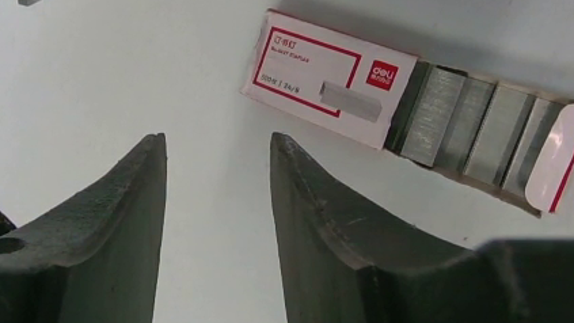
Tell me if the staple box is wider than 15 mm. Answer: Yes
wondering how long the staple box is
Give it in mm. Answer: 123 mm
